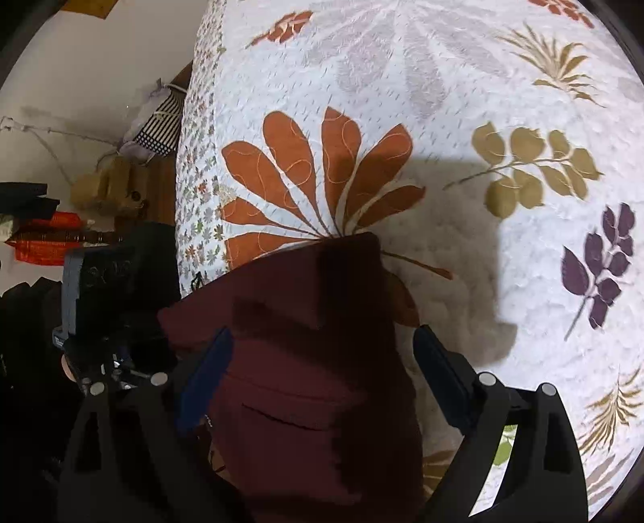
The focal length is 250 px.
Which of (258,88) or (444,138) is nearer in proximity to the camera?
(444,138)

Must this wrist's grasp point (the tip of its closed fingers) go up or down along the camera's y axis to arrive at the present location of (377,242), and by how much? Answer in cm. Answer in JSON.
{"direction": "up", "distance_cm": 4.8}

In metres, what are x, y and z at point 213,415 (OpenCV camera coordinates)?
(-0.106, 0.145, 0.185)

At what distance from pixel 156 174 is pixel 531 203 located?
5.447 ft

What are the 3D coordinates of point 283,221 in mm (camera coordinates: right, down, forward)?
(-27, -27, 158)

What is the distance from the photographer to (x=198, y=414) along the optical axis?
0.068m

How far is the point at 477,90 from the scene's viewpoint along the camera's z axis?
10.3 centimetres

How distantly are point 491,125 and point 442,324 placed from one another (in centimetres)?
12.1

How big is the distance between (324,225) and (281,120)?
8.6 centimetres

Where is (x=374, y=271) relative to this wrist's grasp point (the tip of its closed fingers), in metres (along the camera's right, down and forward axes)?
(0.026, -0.032, 0.002)

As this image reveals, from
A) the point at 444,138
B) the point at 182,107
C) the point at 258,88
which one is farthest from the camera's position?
the point at 182,107

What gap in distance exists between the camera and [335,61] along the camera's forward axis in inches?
5.27

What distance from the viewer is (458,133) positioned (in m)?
0.113

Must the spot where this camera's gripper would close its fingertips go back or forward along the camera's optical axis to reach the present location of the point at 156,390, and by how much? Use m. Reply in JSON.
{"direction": "back", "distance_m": 0.069}

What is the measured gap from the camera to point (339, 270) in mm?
130

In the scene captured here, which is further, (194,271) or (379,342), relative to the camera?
(194,271)

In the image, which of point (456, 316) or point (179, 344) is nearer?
point (456, 316)

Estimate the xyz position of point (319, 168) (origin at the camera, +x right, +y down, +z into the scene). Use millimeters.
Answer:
(-3, -60, 148)

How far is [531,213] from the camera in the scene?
0.321 feet

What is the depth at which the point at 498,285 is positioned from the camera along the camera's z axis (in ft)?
0.359

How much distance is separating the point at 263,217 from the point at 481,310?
0.150m

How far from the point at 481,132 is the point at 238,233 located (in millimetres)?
179

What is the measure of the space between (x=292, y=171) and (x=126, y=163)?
5.182ft

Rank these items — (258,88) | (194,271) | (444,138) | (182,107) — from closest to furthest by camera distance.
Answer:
(444,138), (258,88), (194,271), (182,107)

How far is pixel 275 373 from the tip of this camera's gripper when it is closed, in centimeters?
4.8

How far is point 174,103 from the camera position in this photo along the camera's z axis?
0.919 metres

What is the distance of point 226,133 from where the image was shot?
180 mm
